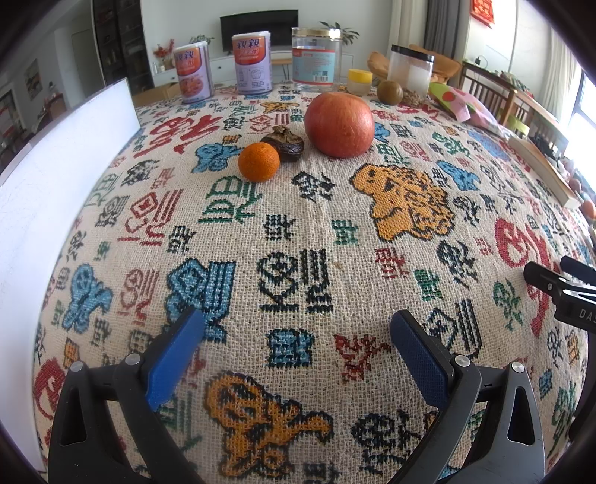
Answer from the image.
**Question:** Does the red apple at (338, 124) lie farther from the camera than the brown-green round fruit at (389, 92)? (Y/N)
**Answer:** N

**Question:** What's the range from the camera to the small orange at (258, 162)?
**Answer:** 16.1 centimeters

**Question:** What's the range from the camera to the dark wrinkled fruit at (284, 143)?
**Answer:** 17.5 centimeters

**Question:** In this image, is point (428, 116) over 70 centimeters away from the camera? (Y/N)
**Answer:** N

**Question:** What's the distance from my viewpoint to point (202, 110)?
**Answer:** 30.4 centimeters

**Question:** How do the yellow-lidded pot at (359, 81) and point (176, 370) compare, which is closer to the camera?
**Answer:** point (176, 370)

